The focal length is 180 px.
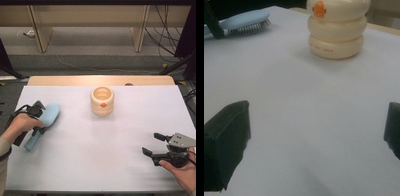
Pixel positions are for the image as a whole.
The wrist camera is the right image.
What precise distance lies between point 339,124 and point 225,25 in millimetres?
373

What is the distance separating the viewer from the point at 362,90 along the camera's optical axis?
0.253 metres

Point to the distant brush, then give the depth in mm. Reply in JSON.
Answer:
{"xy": [226, 24], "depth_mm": 421}

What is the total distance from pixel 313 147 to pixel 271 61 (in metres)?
0.198

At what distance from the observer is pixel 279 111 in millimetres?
228

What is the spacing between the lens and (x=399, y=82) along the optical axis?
0.863 ft

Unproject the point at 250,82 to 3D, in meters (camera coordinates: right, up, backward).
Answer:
(-0.082, 0.025, -0.281)

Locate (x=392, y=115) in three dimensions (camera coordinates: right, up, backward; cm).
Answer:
(4.6, -0.9, -9.0)

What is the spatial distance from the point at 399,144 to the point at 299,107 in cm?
15.4

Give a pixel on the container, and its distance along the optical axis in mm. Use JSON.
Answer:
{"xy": [336, 28], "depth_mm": 282}

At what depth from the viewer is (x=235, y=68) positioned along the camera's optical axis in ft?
1.028

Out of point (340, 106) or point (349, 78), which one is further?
point (349, 78)

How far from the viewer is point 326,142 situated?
18.9 cm

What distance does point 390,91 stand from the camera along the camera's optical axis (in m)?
0.247

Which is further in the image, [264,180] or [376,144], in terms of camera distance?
[376,144]

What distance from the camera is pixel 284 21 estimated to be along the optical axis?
0.499 meters

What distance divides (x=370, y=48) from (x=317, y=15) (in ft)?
0.451

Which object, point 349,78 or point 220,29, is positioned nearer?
point 349,78

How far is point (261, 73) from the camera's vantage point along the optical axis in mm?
299
